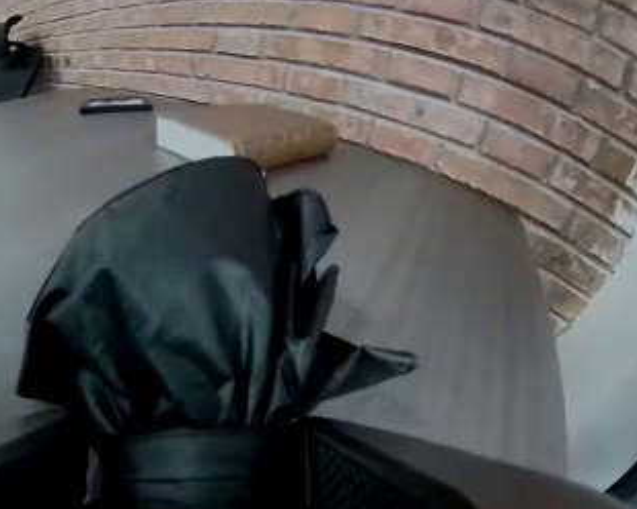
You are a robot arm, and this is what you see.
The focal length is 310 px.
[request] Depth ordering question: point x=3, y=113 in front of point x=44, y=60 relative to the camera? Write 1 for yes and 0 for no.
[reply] 1
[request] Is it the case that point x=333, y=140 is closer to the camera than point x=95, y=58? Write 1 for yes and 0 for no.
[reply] 1
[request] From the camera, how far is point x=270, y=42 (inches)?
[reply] 21.4
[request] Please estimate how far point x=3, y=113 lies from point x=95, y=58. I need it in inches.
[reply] 15.1
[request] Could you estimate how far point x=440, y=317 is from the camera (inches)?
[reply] 9.2
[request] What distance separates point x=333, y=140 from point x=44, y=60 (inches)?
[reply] 48.0
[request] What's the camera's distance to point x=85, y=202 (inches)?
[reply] 8.6
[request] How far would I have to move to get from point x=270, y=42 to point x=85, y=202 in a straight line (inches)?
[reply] 19.8
